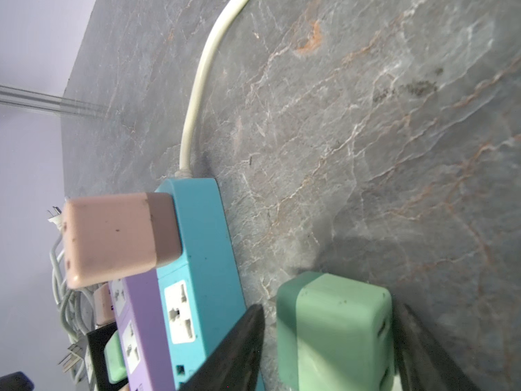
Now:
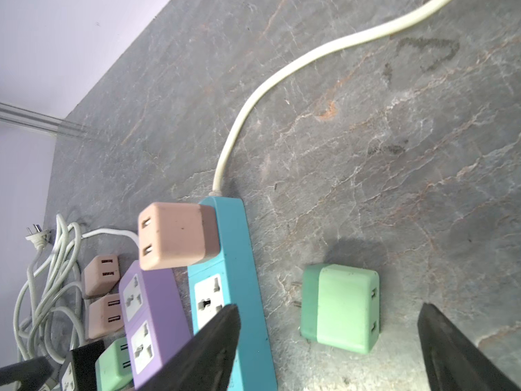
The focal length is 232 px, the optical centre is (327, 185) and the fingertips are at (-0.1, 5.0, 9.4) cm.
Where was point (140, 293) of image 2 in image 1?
[123, 289]
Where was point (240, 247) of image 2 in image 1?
[211, 243]
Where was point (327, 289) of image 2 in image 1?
[307, 323]
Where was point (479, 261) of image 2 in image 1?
out of view
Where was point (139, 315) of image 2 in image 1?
[125, 312]
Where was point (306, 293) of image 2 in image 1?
[281, 324]
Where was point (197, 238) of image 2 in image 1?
[142, 240]
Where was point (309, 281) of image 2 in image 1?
[283, 306]
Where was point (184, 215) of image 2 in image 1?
[120, 211]
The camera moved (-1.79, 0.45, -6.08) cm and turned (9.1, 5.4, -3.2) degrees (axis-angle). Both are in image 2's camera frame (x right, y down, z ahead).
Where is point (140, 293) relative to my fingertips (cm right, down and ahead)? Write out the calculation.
In image 1: (123, 289)
Lens distortion: small
With the camera's turn undone = (123, 289) rotated by (-9.1, -5.4, 3.2) degrees = (50, 336)
Shift in x = 50 - 140 = -90 px
Pixels from centre = 50 - 327 = -277 px
Depth = (focal length × move right - pixels from centre × move ahead) / shift = (232 × (-1.79) - (-277) × (-6.08)) / (-90) = (-415.28 - 1684.16) / (-90) = -2099.44 / (-90) = 23.3 cm
Right of the camera ≈ -18.9 cm
Down from the camera ≈ 10.2 cm
Offset = (right, down, depth) - fingertips = (-18.9, 10.2, 23.3) - (-0.1, 5.0, 9.4) = (-18.8, 5.2, 13.9) cm
If I closed now, would that point be between the fingertips? no
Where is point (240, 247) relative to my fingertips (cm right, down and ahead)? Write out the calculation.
In image 1: (211, 243)
Lens distortion: small
With the camera's turn undone = (211, 243) rotated by (-9.1, -5.4, 3.2) degrees = (170, 281)
Shift in x = 170 - 240 = -70 px
Pixels from centre = 170 - 327 = -157 px
Depth = (focal length × move right - pixels from centre × move ahead) / shift = (232 × (-1.79) - (-157) × (-6.08)) / (-70) = (-415.28 - 954.56) / (-70) = -1369.84 / (-70) = 19.6 cm
Right of the camera ≈ -7.4 cm
Down from the camera ≈ 4.9 cm
Offset = (right, down, depth) - fingertips = (-7.4, 4.9, 19.6) - (-0.1, 5.0, 9.4) = (-7.3, -0.1, 10.2) cm
If I closed now, would that point be between the fingertips? no
